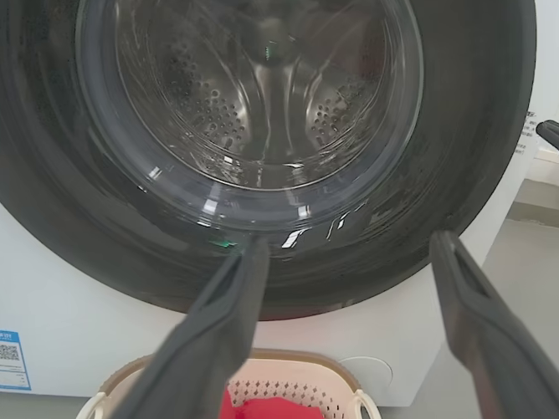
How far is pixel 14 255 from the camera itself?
0.47 meters

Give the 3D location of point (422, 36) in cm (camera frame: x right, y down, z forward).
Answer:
(12.1, -14.8, 33.0)

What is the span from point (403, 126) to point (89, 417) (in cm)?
41.4

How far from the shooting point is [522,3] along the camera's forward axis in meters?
0.29

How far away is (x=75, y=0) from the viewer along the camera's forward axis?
13.71 inches

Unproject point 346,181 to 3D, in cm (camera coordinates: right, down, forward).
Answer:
(7.4, -3.0, 43.9)

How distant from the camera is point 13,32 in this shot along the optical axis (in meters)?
0.34

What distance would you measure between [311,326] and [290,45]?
0.33 metres

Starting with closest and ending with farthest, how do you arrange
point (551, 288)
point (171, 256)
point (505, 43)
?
point (505, 43) < point (171, 256) < point (551, 288)

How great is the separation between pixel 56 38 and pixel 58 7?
24mm

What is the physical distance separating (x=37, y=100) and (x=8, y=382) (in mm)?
385

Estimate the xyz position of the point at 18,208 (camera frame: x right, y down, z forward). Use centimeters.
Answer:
(-22.2, -0.1, 40.1)

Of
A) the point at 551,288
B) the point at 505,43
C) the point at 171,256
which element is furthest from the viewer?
the point at 551,288

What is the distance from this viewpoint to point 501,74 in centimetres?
31.9

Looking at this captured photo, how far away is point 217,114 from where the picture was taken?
433 millimetres

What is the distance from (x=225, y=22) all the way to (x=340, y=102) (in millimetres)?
128

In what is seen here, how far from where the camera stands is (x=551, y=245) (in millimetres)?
1201

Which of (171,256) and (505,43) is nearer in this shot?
(505,43)

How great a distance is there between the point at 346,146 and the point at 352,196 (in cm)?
5.4

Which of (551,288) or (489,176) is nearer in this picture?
(489,176)

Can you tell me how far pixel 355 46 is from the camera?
373mm

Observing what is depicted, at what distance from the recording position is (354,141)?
0.42 meters

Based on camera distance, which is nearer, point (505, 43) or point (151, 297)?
point (505, 43)
